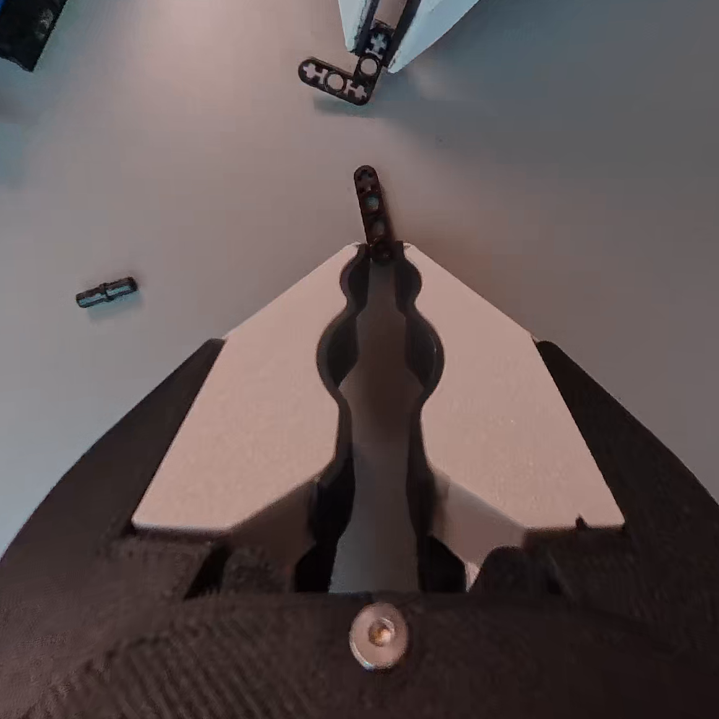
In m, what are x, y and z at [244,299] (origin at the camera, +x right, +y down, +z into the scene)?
(-0.035, -0.020, 0.154)

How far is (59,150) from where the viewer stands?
0.153 m

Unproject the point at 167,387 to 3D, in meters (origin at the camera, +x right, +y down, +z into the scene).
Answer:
(-0.032, 0.004, 0.088)

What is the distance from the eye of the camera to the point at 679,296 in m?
0.152

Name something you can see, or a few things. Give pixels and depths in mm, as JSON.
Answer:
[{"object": "thin straight black beam", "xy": [372, 209], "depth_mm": 150}, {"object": "grey worktop", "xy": [625, 151], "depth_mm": 151}]

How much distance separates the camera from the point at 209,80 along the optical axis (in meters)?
0.152

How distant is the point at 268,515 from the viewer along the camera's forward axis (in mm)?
69

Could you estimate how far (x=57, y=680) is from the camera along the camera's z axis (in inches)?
2.10

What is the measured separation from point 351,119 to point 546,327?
91 mm

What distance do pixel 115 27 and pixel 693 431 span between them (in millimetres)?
223

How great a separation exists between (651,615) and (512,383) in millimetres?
38

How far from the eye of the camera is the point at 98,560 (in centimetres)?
6.6

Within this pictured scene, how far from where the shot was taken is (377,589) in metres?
0.155

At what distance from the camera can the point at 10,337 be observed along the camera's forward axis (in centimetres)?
15.4
